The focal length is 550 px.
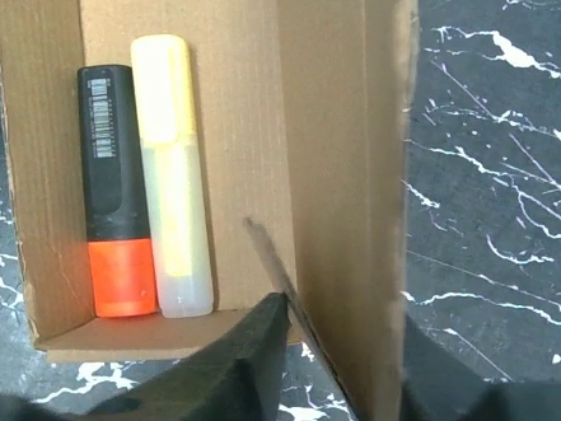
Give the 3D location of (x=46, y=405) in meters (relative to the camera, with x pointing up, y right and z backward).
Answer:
(-0.086, -0.103, -0.254)

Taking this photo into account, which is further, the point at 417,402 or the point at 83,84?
the point at 83,84

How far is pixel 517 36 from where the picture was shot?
30.0cm

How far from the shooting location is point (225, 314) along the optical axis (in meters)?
0.24

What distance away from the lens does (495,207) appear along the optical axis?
0.28 meters

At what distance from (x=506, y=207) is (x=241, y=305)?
0.15 m

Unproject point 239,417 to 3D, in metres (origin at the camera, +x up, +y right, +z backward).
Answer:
(-0.031, -0.006, -0.082)

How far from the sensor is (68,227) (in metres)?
0.23

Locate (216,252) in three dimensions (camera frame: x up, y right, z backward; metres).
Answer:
(-0.018, -0.026, -0.242)

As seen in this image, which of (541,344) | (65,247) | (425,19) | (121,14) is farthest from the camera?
(425,19)

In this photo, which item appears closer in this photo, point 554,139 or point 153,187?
point 153,187

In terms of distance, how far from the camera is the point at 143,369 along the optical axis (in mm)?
260

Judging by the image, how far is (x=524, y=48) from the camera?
0.30m

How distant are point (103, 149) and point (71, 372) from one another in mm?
101

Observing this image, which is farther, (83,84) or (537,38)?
(537,38)

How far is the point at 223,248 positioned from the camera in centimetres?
24.2

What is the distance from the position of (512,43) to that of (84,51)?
0.22 meters

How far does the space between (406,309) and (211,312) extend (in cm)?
9.8

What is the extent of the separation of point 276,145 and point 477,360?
149mm

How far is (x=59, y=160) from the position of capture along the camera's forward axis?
0.23 m

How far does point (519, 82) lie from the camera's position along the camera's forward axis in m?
0.30

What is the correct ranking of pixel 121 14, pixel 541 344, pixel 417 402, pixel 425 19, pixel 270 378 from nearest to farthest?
pixel 417 402
pixel 270 378
pixel 121 14
pixel 541 344
pixel 425 19

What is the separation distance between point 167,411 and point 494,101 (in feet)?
0.89
